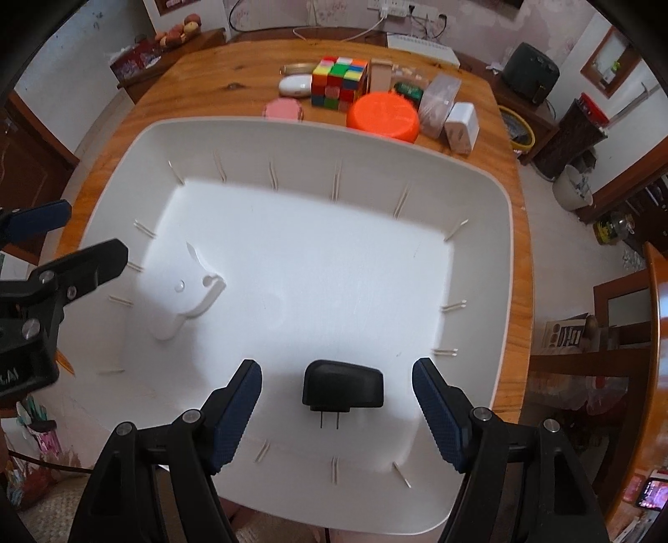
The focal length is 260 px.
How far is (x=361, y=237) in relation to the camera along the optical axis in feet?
0.735

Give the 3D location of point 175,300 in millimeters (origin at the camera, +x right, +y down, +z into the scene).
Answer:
(-145, 4, 198)

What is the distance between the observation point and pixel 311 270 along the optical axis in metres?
0.216

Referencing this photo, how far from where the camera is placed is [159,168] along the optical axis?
0.580 feet

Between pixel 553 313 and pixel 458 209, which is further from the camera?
pixel 553 313

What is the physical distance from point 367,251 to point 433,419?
162 mm

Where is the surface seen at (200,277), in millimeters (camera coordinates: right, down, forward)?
(-119, -15, 200)

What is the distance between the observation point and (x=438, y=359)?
199 millimetres

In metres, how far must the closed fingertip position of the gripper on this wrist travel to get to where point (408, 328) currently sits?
0.100

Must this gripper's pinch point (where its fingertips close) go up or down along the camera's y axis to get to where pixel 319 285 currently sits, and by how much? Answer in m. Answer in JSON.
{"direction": "up", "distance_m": 0.044}

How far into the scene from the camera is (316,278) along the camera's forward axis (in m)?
0.215

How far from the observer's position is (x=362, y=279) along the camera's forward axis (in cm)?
21.6

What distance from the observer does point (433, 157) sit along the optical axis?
166 millimetres

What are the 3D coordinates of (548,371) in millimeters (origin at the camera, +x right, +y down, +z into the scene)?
(642, 233, 566)

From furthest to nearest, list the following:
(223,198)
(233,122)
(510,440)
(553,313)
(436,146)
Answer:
(553,313), (436,146), (223,198), (233,122), (510,440)

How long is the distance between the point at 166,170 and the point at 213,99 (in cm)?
18.3

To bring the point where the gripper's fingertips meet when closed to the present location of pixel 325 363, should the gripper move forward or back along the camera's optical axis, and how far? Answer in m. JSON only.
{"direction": "forward", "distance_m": 0.055}

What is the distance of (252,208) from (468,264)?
20.2cm

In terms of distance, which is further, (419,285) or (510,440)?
(419,285)

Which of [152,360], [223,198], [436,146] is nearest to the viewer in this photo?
[152,360]

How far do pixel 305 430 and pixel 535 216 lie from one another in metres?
1.390

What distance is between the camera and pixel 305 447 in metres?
0.183

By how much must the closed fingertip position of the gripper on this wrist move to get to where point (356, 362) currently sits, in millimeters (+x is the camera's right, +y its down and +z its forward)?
(14, 17, 73)

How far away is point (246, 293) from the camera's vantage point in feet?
0.688

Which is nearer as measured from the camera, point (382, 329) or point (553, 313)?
point (382, 329)

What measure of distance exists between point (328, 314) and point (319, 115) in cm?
23.8

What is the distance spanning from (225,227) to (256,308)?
84 mm
